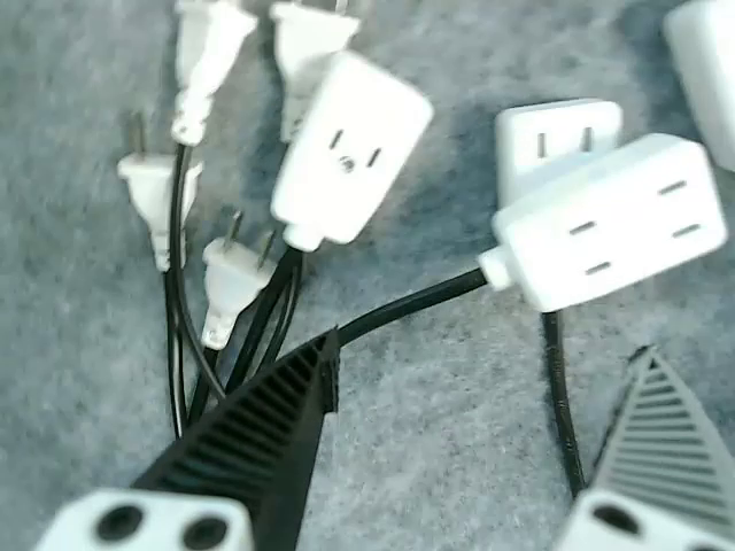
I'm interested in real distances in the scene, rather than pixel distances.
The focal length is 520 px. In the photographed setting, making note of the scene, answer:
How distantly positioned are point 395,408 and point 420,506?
0.05 m

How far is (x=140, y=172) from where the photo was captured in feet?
0.66

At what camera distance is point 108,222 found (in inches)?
8.74

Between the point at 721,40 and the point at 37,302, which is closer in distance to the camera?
the point at 721,40

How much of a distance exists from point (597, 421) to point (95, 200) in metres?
0.22

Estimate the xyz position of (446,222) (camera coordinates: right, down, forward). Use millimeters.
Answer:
(28, -19, 185)

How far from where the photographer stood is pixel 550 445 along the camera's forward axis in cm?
19.9

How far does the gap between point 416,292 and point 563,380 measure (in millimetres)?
63

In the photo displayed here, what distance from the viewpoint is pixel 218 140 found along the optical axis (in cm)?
19.9

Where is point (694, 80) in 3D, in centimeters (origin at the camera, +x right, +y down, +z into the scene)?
(9.8, -5.9, 15.6)

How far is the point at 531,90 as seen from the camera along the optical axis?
0.17 m

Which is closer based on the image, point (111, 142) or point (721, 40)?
point (721, 40)

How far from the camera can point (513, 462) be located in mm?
205

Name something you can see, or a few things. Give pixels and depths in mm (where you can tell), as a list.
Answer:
- white multi-socket outlet block (609, 217)
- black cord (402, 305)
- side plug (155, 189): 202 mm
- tilted single outlet socket (350, 148)

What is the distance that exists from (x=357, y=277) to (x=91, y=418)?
16.0cm

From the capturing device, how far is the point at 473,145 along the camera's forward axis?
177 mm

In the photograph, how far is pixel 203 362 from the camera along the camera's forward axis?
21.6cm
